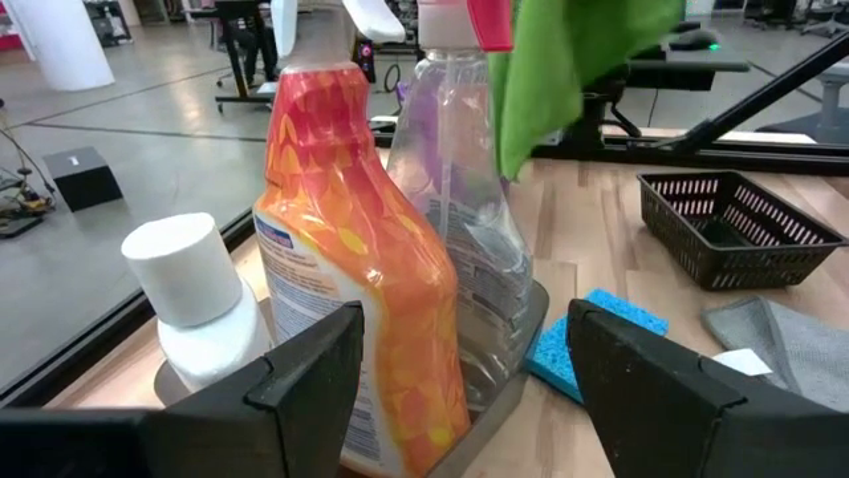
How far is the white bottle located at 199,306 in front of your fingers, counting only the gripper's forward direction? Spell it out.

two centimetres

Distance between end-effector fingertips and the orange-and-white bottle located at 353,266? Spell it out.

eight centimetres

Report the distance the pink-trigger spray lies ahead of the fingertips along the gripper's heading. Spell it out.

twelve centimetres

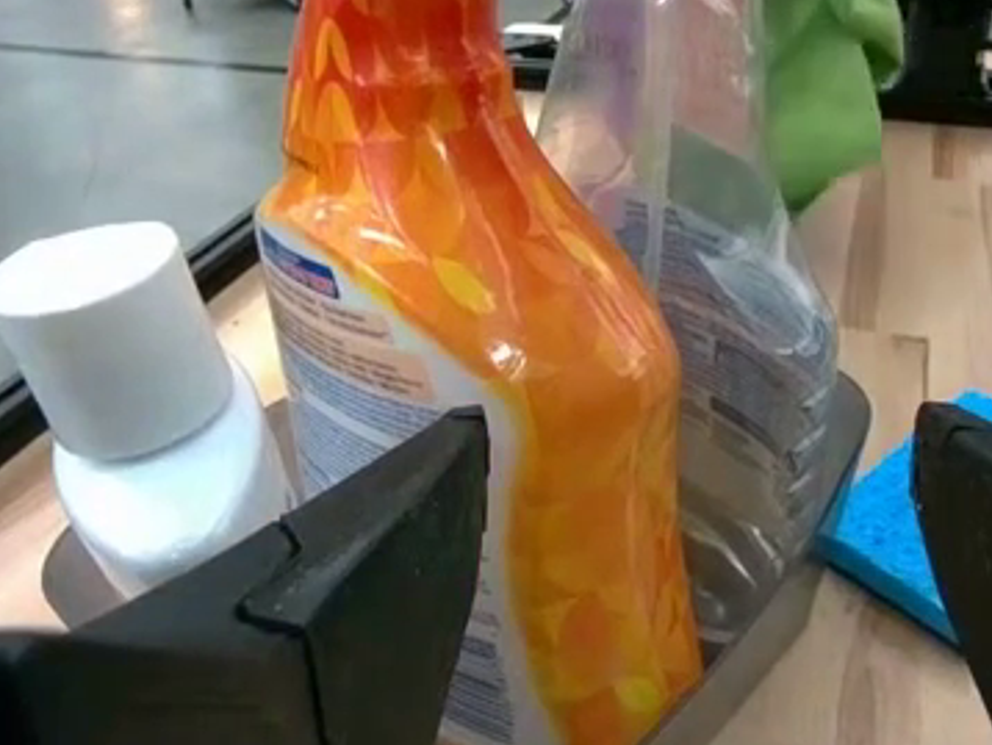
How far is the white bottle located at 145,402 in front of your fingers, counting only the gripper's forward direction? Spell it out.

two centimetres

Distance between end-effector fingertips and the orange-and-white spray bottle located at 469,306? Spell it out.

nine centimetres

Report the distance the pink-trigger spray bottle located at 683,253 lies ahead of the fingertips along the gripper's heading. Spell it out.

twelve centimetres

